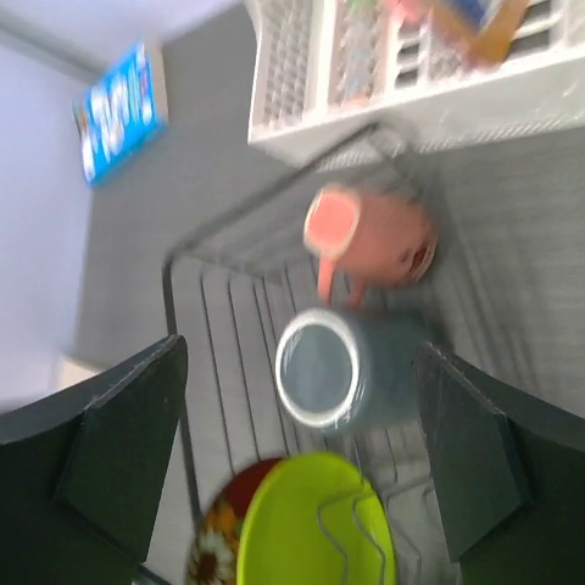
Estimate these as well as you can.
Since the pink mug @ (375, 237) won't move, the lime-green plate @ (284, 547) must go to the right in the image to meet it.
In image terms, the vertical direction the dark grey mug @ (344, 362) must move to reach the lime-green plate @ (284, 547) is down.
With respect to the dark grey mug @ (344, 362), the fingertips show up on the left side of the frame.
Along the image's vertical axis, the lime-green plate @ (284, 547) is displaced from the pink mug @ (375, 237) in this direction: down.
